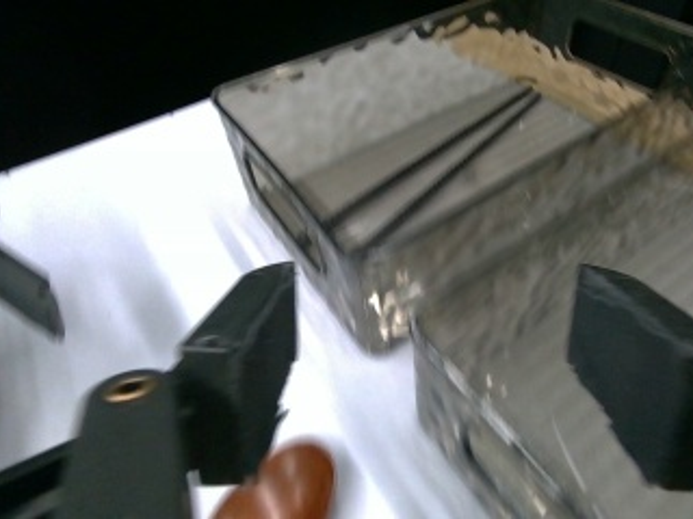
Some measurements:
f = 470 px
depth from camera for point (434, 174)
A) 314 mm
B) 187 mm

A

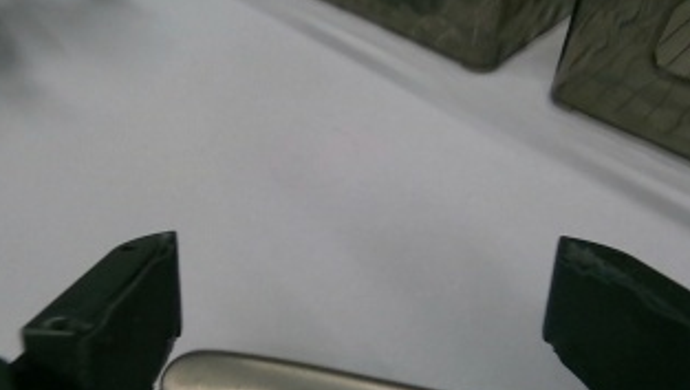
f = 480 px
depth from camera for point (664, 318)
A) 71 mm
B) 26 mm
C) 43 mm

A

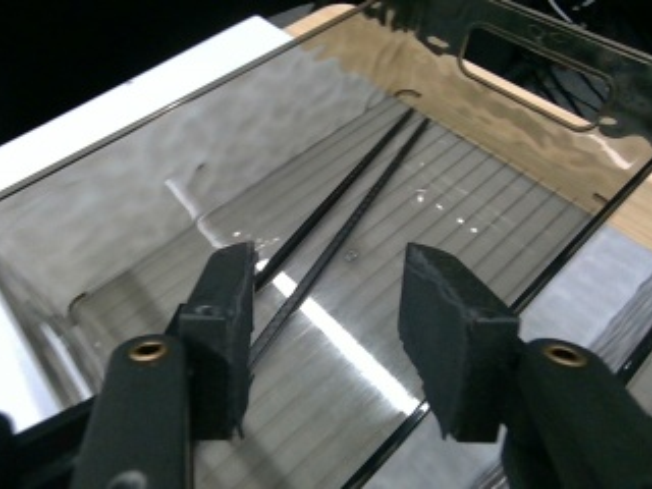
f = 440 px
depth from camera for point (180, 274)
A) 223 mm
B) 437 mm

A

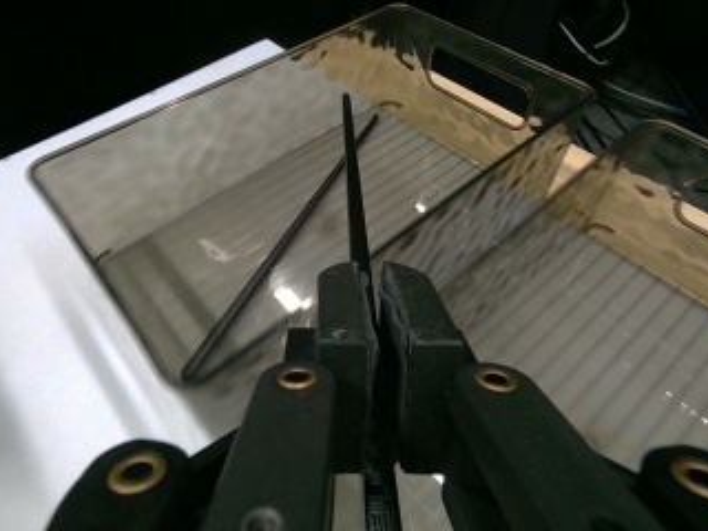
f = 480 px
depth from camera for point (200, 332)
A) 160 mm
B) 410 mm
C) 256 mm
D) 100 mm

C

